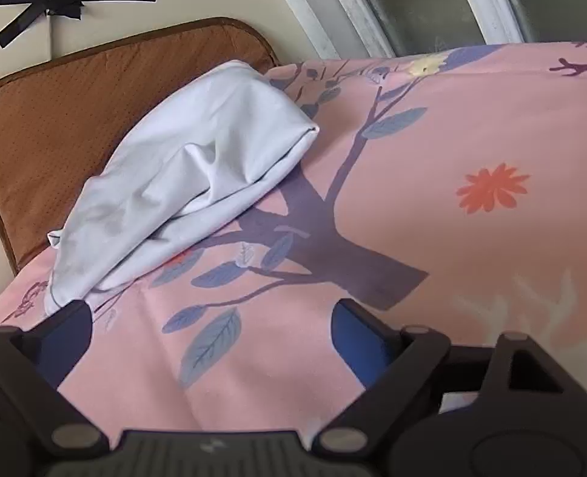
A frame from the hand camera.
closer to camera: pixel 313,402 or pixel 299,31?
Pixel 313,402
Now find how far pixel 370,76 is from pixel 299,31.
29.9 centimetres
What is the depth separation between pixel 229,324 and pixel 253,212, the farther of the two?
8.0 centimetres
